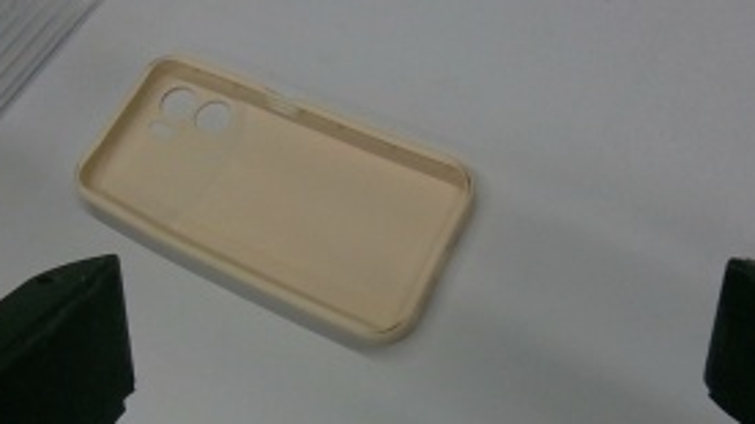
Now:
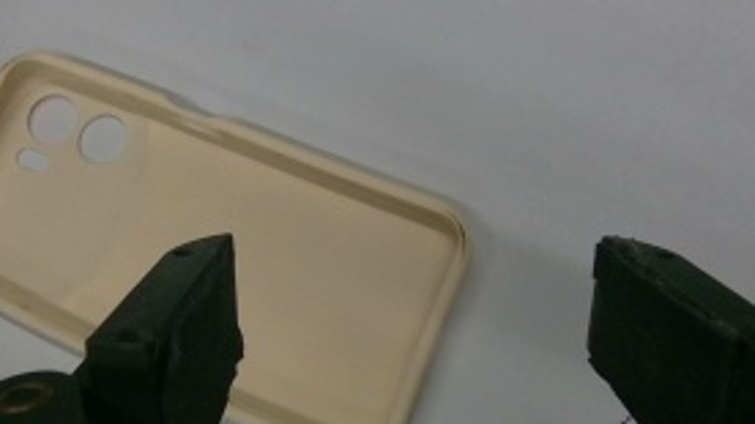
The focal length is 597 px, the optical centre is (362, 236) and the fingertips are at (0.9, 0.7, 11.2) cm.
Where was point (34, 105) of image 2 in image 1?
[166, 93]
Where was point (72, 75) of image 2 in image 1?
[198, 71]
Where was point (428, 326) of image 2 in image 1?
[435, 250]
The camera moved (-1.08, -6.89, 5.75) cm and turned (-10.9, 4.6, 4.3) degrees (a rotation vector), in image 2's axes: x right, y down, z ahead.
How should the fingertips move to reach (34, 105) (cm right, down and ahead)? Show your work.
Same point in image 1: (166, 93)
Lens distortion: small
With the camera's turn undone = (166, 93) rotated by (10.9, -4.6, -4.3) degrees = (80, -22)
Shift in y = -22 - 105 = -127 px
Pixels from centre = -22 - 236 = -258 px
Depth = (focal length * move down - pixels from centre * move ahead) / shift = (597 * (-6.89) - (-258) * 5.75) / (-127) = (-4113.33 - (-1483.5)) / (-127) = -2629.83 / (-127) = 20.7 cm
Right of the camera = (x - centre x) * depth / focal length = (34 - 362) * 20.7 / 597 = -11.4 cm
Down from the camera = (y - centre y) * depth / focal length = (105 - 236) * 20.7 / 597 = -4.5 cm
Offset = (right, down, depth) - fingertips = (-11.4, -4.5, 20.7) - (0.9, 0.7, 11.2) = (-12.3, -5.2, 9.5) cm
Would closing now pinch that exact spot? no
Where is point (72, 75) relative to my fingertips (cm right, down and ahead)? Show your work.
Same point in image 1: (198, 71)
Lens distortion: small
With the camera's turn undone = (198, 71) rotated by (10.9, -4.6, -4.3) degrees = (113, -50)
Shift in y = -50 - 75 = -125 px
Pixels from centre = -50 - 236 = -286 px
Depth = (focal length * move down - pixels from centre * move ahead) / shift = (597 * (-6.89) - (-286) * 5.75) / (-125) = (-4113.33 - (-1644.5)) / (-125) = -2468.83 / (-125) = 19.8 cm
Right of the camera = (x - centre x) * depth / focal length = (72 - 362) * 19.8 / 597 = -9.6 cm
Down from the camera = (y - centre y) * depth / focal length = (75 - 236) * 19.8 / 597 = -5.3 cm
Offset = (right, down, depth) - fingertips = (-9.6, -5.3, 19.8) - (0.9, 0.7, 11.2) = (-10.5, -6.0, 8.6) cm
Would closing now pinch that exact spot? no
